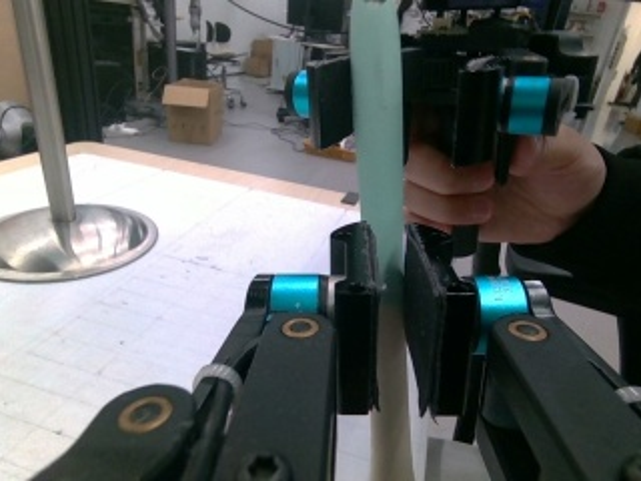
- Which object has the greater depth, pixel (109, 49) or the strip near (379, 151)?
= pixel (109, 49)
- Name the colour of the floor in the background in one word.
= Grey
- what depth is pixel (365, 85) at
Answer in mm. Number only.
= 106
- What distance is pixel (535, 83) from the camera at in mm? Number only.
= 143
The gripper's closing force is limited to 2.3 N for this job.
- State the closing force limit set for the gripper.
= The gripper's closing force limit is 2.3 N.
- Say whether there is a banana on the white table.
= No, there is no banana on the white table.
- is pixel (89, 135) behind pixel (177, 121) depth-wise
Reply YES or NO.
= NO.
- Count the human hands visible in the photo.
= One hand.
